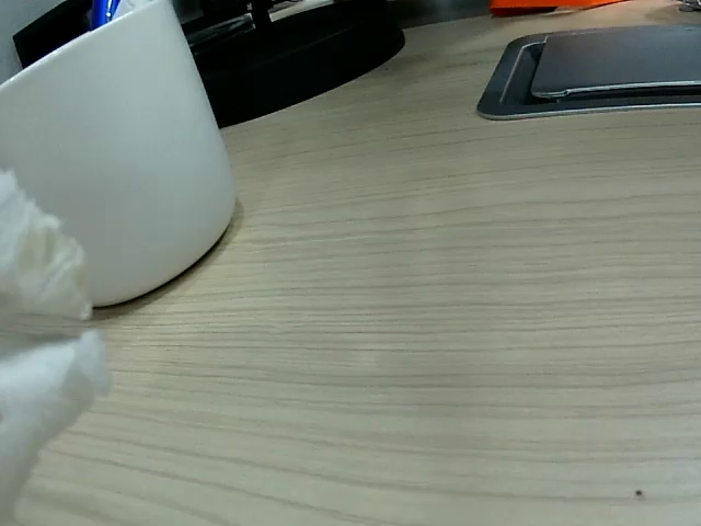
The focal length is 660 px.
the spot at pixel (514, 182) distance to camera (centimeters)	19.1
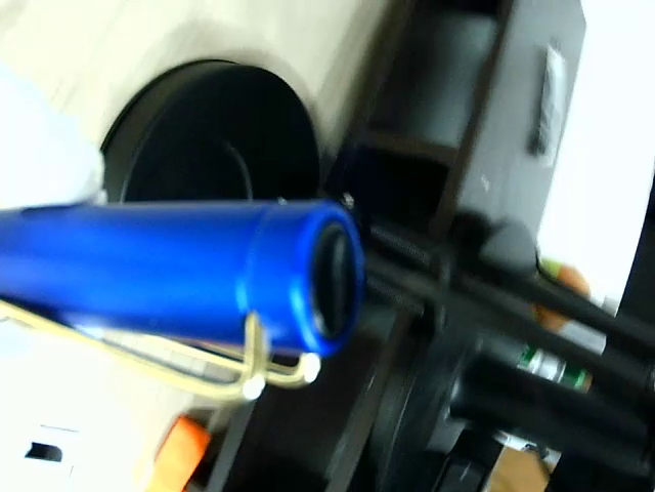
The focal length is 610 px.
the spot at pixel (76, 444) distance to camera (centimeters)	29.1
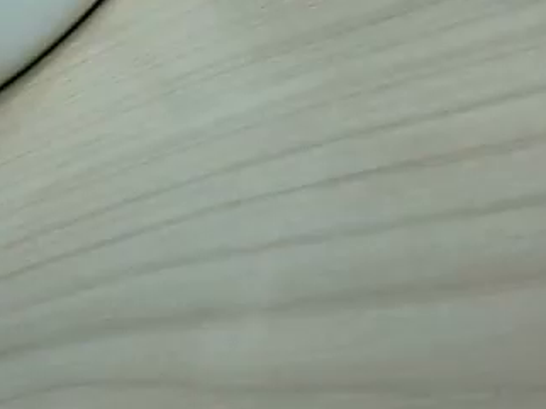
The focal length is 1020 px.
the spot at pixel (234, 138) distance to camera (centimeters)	13.4
